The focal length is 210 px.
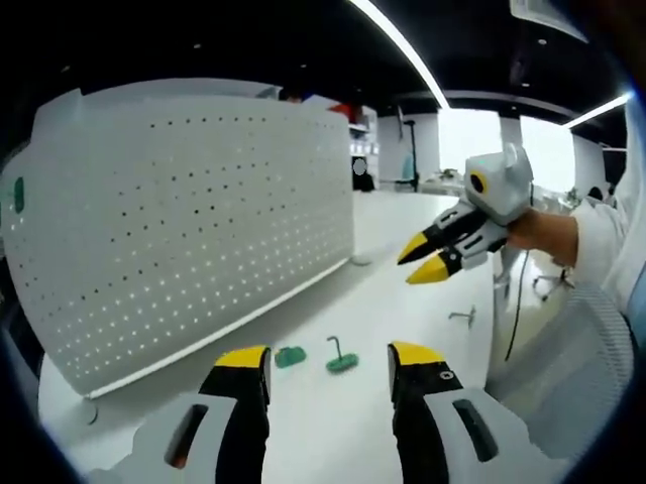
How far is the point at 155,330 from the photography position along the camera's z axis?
21.8 cm

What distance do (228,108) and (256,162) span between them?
10.2 cm

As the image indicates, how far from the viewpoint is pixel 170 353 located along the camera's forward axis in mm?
235

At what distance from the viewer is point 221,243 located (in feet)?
0.951

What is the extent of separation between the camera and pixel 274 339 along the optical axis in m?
0.306

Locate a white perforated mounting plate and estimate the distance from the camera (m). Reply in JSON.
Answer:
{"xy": [192, 222], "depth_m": 0.249}

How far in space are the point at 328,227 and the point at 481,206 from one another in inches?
12.90

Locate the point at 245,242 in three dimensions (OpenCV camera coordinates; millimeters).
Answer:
(-126, -7, 322)

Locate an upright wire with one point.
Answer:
(338, 348)

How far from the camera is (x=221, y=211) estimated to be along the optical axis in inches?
11.05

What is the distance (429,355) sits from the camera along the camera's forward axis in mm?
85

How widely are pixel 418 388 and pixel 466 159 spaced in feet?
0.738

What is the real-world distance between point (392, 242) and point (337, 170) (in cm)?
31.0

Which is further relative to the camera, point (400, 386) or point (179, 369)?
point (179, 369)

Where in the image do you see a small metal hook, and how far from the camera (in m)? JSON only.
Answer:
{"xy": [462, 315], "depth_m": 0.305}

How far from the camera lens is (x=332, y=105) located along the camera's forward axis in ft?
12.087

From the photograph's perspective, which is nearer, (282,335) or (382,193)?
(282,335)

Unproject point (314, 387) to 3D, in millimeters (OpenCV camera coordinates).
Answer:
(-14, 171, 220)

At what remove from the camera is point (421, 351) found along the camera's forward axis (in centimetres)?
9.0

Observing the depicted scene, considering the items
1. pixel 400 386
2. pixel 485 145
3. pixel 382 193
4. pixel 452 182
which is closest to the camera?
pixel 400 386
